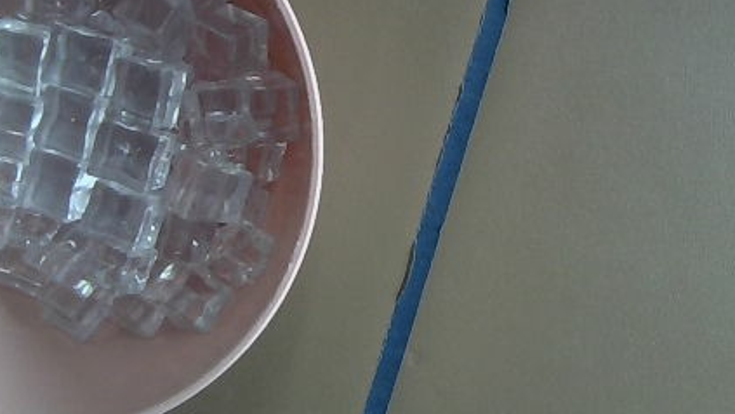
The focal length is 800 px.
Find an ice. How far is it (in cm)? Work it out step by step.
Pixel: (129, 157)
Edge pixels: (92, 148), (168, 166)
Size in pixels = √((168 − 92)² + (166 − 148)²) = 78 px
True size ≈ 3.0 cm
Depth = focal length × true size / size in pixels = 800 × 3.0 / 78 = 30.8 cm
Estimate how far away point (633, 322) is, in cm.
35.8
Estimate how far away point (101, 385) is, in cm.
29.7
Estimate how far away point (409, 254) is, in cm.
35.8
